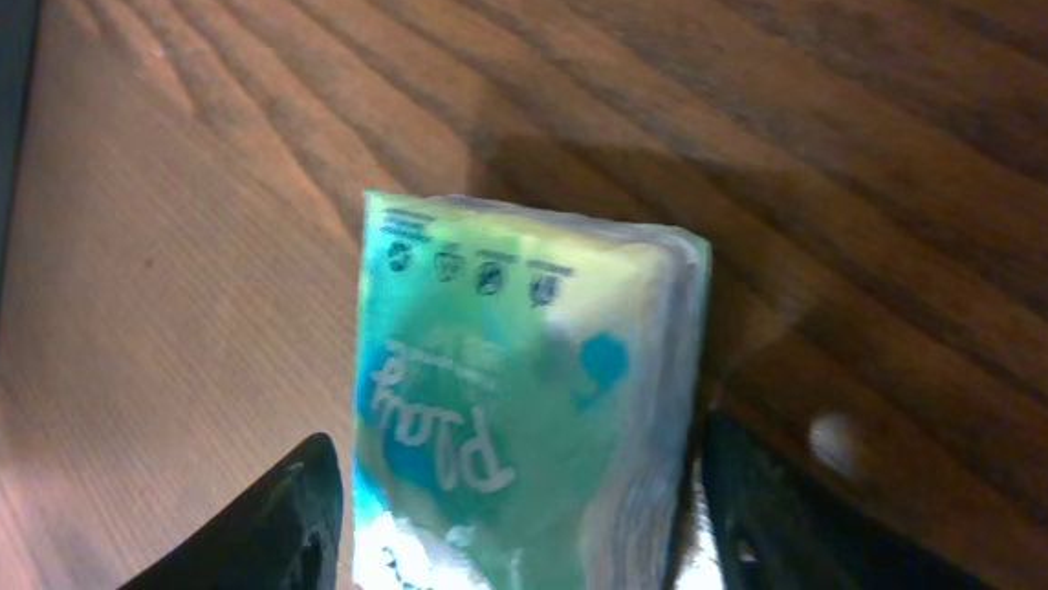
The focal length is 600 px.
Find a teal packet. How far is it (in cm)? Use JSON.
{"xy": [530, 332], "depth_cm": 7.6}
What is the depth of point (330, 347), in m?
0.148
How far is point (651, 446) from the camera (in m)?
0.082
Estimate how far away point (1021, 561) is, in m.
0.077
